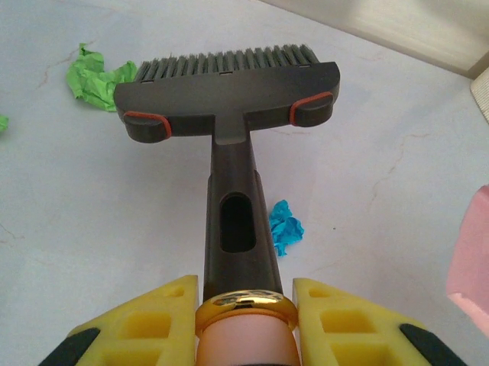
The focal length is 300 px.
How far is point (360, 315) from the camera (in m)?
0.070
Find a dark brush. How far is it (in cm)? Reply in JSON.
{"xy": [229, 95], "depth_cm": 17.5}
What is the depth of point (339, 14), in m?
0.557
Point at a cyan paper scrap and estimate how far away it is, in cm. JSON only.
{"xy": [285, 226], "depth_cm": 27.2}
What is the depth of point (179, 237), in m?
0.249
